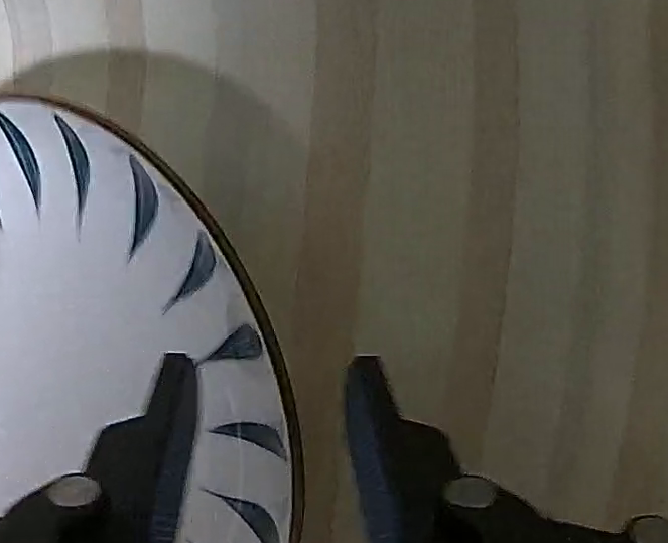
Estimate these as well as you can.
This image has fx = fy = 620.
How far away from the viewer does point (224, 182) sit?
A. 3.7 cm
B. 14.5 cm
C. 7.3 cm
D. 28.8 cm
B.
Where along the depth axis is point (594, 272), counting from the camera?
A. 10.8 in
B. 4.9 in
B.
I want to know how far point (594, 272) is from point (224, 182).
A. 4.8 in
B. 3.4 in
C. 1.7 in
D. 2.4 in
B.
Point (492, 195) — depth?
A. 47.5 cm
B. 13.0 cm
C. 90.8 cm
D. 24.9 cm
B.
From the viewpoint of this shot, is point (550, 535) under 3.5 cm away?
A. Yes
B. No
B.
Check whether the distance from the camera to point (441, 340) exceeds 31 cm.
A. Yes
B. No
B.
